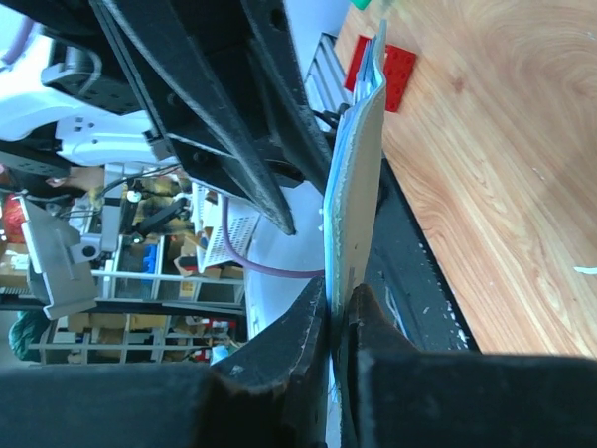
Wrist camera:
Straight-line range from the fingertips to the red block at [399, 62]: 35.5cm.
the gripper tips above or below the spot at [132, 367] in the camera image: Above.
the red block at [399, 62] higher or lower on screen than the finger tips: Higher.
